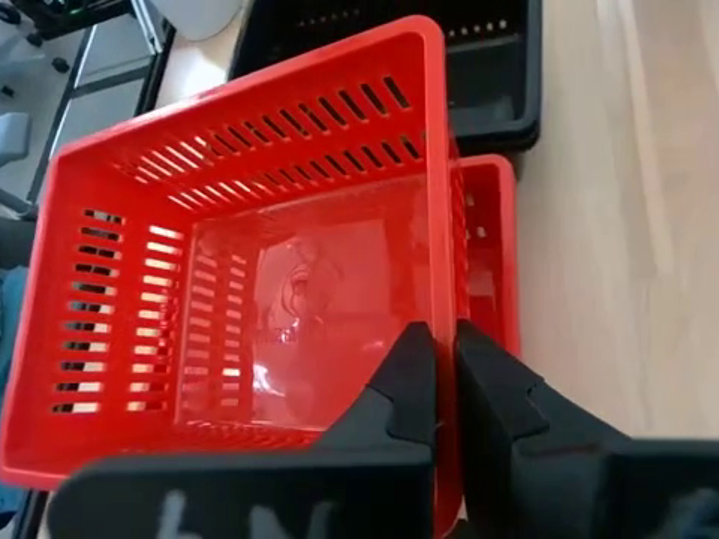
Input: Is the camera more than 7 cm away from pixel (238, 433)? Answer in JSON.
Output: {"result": true}
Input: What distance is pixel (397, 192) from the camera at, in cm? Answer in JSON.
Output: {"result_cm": 18}
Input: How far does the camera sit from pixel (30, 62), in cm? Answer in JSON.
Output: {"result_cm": 273}
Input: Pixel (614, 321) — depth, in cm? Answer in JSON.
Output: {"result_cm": 33}
